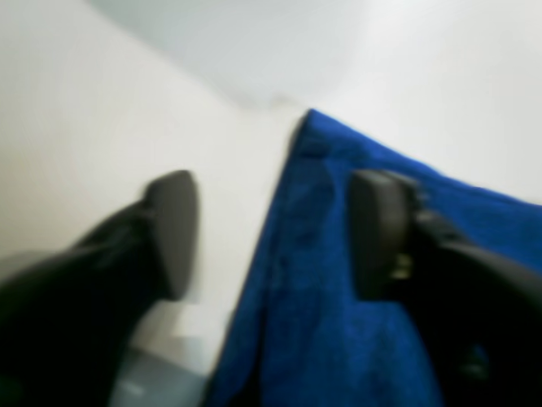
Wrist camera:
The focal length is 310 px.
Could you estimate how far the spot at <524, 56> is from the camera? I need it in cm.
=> Approx. 13.9 centimetres
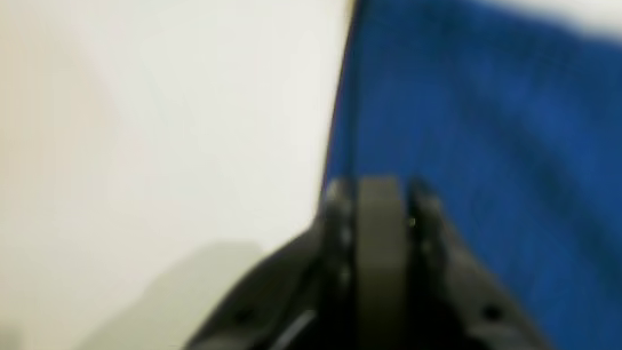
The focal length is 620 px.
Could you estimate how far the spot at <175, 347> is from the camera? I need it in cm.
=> Approx. 16.2 centimetres
